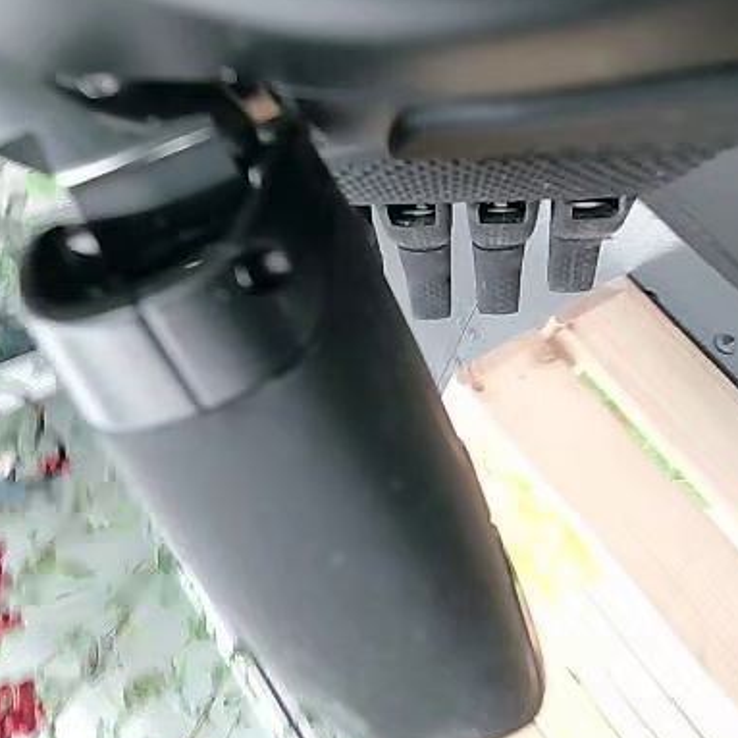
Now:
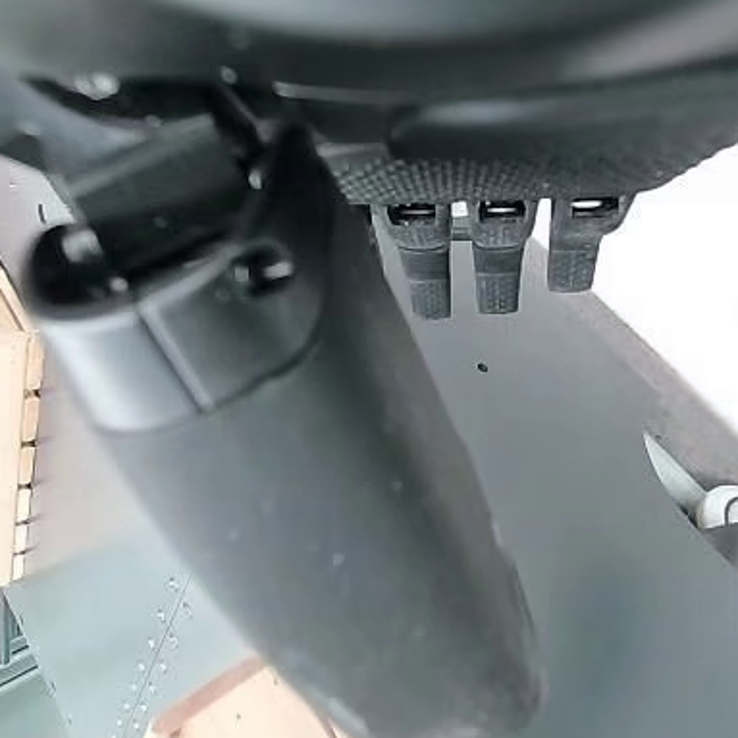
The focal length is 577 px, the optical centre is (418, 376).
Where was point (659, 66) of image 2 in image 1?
on the gripper
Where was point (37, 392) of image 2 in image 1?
hidden
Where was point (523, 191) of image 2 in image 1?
on the gripper
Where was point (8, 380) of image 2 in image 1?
hidden
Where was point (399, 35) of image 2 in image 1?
on the gripper
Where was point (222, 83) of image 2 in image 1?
on the gripper
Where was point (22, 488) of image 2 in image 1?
hidden
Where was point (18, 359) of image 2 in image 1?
hidden
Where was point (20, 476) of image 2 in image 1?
hidden
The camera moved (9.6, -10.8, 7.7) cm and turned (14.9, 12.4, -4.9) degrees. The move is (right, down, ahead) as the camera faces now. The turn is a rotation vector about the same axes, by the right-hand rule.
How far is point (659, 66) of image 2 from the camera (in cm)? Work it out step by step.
In image 1: it moves with the camera, so can't triangulate
Depth ≈ 4.6 cm
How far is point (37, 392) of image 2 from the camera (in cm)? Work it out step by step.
In image 1: hidden, so can't triangulate
Depth ≈ 46.1 cm
